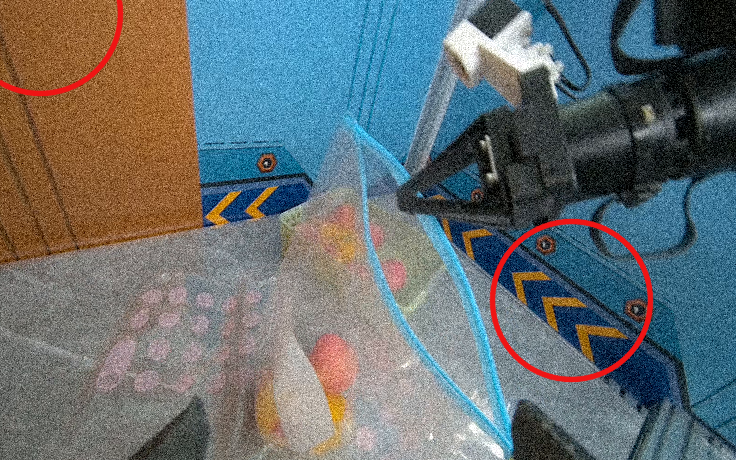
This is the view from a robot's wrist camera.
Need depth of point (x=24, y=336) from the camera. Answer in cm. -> ~38.8 centimeters
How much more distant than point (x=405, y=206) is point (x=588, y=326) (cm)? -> ~43.9 centimeters
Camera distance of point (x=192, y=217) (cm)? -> ~63.1 centimeters
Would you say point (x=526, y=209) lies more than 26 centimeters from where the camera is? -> no
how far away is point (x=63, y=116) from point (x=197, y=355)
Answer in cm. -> ~36.5 centimeters
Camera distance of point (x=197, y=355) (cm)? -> ~42.0 centimeters
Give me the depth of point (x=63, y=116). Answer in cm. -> ~43.4 centimeters
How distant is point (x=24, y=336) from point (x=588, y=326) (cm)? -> ~96.1 centimeters
